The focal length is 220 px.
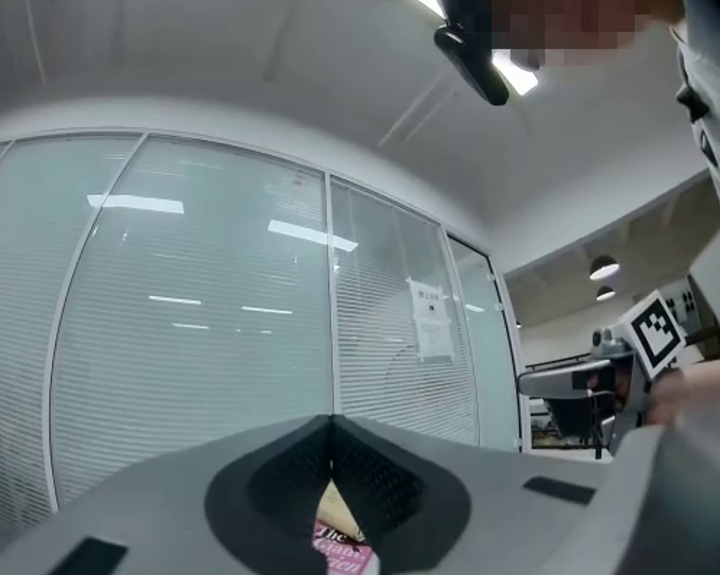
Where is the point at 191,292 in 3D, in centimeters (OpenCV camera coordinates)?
(-61.5, 0.6, 65.7)

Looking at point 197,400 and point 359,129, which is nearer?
point 197,400

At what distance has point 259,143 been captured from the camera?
1.152m

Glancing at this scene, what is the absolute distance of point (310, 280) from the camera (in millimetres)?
963

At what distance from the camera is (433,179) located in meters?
2.256

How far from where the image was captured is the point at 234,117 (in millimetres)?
1143

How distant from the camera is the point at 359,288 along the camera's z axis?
1103mm

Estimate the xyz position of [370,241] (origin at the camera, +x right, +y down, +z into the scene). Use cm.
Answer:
(6.7, -27.0, 129.7)

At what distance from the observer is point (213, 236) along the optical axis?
0.786 meters

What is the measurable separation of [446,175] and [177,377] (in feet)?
9.985

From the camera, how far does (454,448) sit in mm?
64

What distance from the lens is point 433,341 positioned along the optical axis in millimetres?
1270

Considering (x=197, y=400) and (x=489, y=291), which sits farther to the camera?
(x=489, y=291)

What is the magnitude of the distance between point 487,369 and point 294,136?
2.272 meters

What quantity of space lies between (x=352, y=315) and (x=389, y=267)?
0.434 m

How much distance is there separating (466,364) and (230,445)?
5.298ft

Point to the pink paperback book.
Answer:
[343,551]

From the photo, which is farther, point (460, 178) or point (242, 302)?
point (460, 178)
